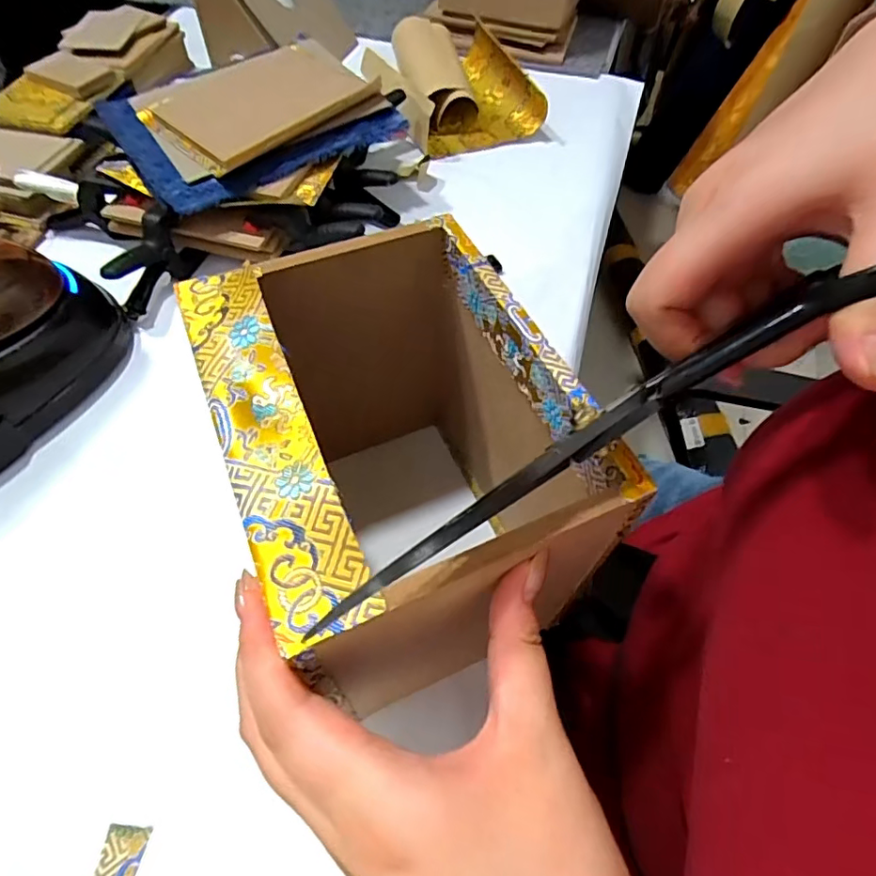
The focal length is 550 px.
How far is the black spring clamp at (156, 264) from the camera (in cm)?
47.9
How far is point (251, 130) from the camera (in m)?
0.519
